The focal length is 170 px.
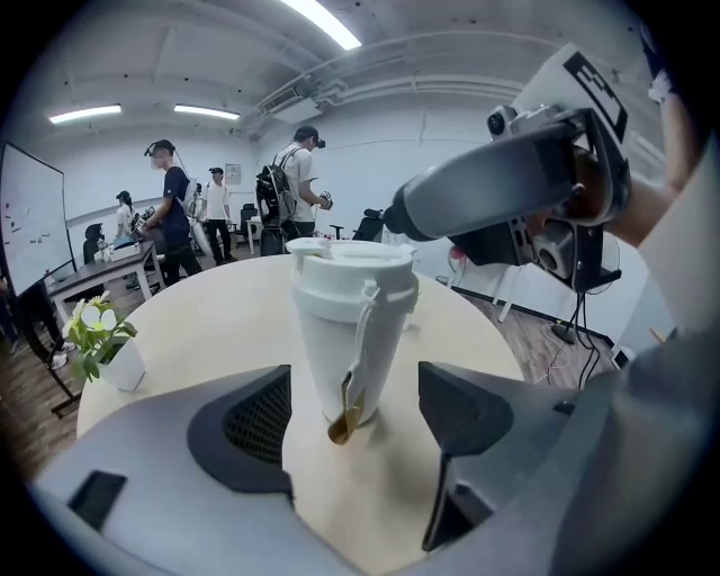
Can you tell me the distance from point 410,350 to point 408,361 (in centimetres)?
2.7

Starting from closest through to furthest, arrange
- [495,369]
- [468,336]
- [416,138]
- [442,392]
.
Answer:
[442,392]
[495,369]
[468,336]
[416,138]

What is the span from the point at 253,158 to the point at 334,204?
3.245 m

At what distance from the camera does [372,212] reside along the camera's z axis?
2.617 metres

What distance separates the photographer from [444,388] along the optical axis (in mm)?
62

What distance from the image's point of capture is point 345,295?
0.267 feet

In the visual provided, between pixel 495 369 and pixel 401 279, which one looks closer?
pixel 401 279

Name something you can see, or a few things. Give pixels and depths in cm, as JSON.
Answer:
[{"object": "bottle", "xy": [339, 348], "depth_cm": 9.6}]

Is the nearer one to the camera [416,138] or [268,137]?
[416,138]

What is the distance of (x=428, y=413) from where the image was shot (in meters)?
0.073

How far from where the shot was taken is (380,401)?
7.65 inches

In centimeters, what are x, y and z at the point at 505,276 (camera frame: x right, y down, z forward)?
(208.4, -12.0, 197.6)

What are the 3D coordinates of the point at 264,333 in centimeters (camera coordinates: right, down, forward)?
(-18.3, 9.6, 29.9)

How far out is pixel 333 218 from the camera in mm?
3089

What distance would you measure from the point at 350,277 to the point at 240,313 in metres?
0.390

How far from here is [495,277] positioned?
2077 millimetres

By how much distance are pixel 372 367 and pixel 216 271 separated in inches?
29.03

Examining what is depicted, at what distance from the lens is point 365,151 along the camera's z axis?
2.411 metres
